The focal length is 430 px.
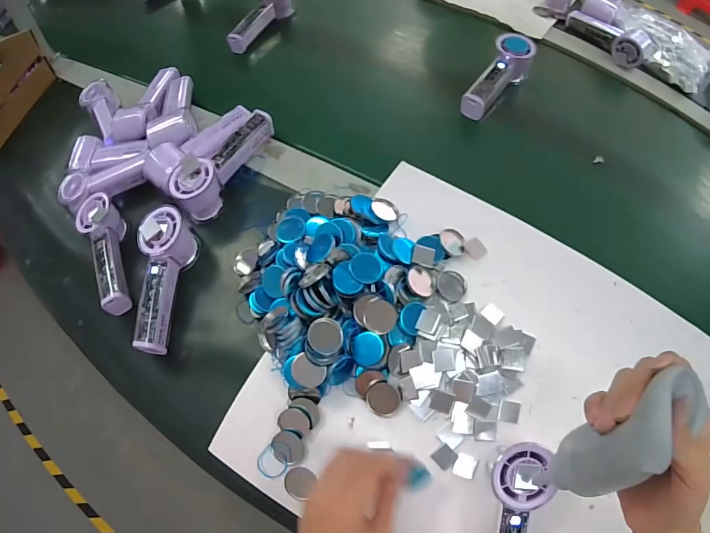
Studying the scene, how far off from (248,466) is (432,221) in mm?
308

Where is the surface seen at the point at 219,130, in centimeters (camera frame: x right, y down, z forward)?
(-17.5, -16.9, 49.9)

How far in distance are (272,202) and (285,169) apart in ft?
0.147

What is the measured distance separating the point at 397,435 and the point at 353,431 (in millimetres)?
41

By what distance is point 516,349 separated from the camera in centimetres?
38.4

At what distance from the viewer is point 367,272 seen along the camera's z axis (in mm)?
402

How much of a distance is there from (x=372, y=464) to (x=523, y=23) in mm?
689

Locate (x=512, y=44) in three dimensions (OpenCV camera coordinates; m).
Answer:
(0.198, -0.313, 0.506)

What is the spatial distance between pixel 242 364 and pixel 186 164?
0.227m

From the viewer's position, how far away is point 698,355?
34.8cm

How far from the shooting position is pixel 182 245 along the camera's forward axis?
453 millimetres

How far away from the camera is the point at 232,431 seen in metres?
0.385

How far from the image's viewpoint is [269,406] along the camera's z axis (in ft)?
1.276

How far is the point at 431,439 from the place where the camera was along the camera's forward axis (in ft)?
1.203

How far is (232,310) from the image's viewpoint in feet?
1.454

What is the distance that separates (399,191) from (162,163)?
0.287 metres

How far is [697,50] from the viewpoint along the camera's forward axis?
20.37 inches

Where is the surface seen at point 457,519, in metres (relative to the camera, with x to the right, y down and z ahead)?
(0.084, 0.230, 0.333)
